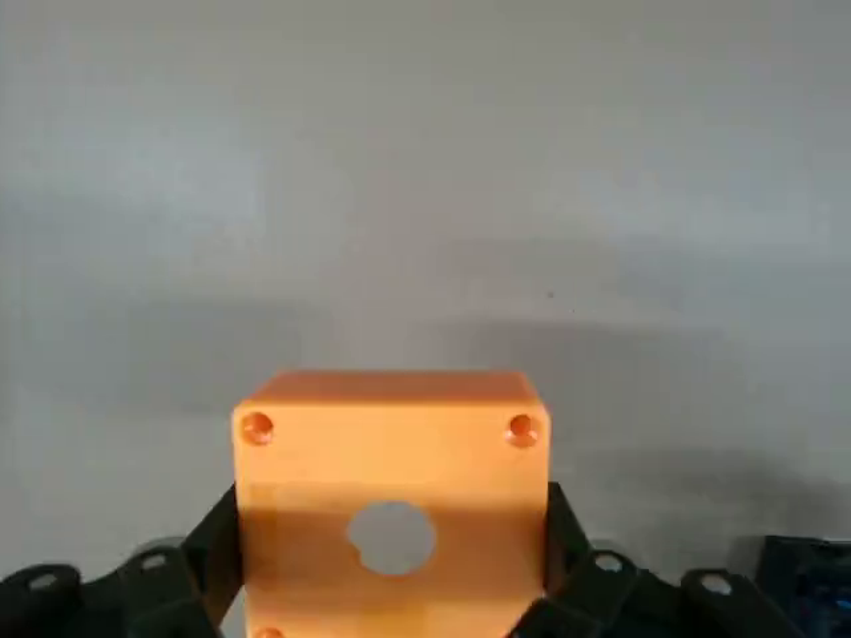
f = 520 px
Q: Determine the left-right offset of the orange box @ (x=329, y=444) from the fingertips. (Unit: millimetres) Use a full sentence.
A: The left-right offset of the orange box @ (x=329, y=444) with respect to the end effector is 15 millimetres to the left.
